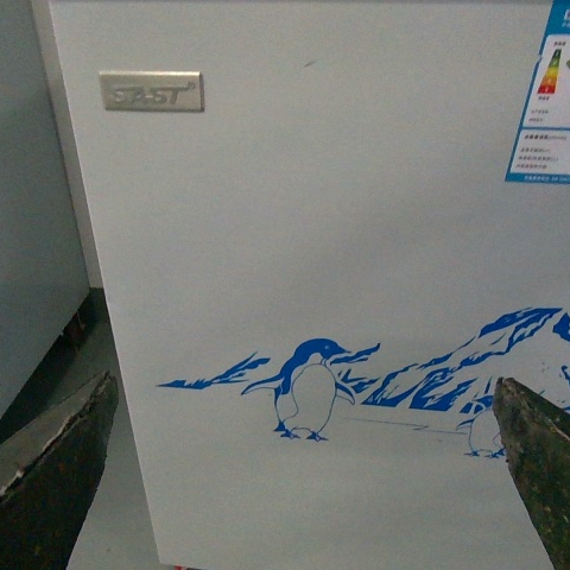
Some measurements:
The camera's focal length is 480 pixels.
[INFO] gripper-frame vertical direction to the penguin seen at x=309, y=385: Down.
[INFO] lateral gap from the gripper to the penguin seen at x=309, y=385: Right 3.5 cm.
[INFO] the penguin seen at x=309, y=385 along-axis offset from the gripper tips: 25.5 cm.
